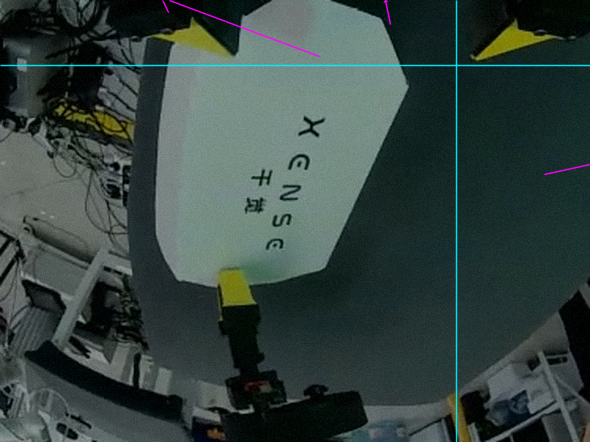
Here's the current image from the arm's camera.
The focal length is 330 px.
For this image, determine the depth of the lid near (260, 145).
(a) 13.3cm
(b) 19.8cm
b
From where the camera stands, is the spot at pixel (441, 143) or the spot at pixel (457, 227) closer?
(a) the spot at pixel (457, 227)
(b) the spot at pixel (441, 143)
b
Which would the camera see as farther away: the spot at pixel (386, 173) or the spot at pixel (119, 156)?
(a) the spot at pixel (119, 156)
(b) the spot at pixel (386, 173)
a
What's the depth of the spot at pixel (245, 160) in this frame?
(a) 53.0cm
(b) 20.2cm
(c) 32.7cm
b
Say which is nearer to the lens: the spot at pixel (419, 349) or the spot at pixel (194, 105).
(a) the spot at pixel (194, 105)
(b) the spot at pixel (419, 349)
a
